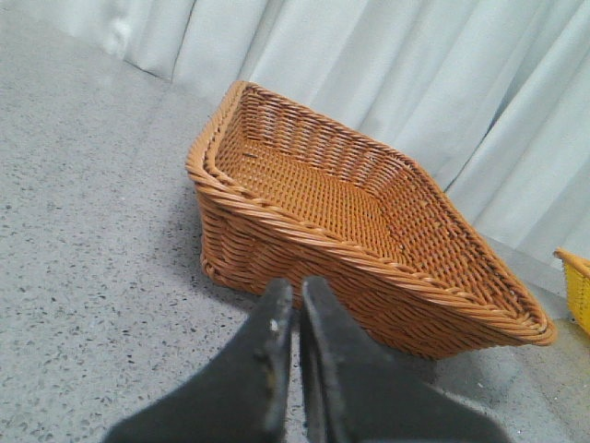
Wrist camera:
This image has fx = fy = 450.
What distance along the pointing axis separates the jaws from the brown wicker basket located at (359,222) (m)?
0.316 m from the fingertips.

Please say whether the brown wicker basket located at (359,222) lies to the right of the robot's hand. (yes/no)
yes

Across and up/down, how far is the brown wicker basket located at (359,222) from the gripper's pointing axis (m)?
Shift 0.068 m right and 0.104 m down.

